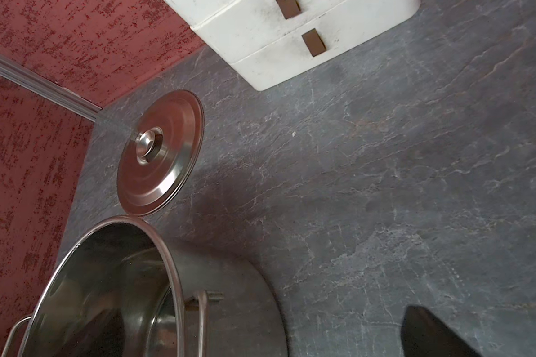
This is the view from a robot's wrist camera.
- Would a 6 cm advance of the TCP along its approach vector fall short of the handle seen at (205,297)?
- Yes.
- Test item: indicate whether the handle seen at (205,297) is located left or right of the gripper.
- Hmm, left.
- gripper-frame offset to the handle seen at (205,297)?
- Go 4.3 cm left, 11.0 cm down and 10.1 cm forward.
